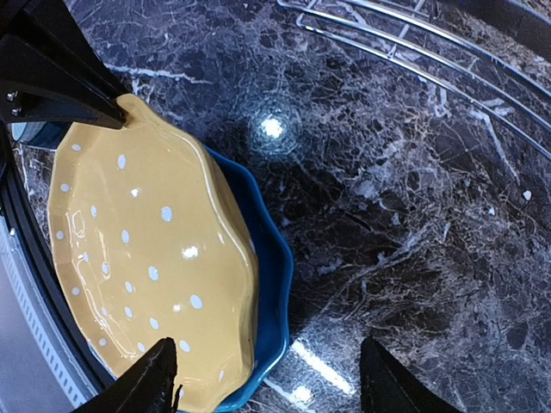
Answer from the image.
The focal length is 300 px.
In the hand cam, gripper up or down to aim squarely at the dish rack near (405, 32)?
Up.
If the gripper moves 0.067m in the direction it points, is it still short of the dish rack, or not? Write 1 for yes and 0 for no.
1
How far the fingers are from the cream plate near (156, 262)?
About 0.085m.
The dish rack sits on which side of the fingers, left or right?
Right.
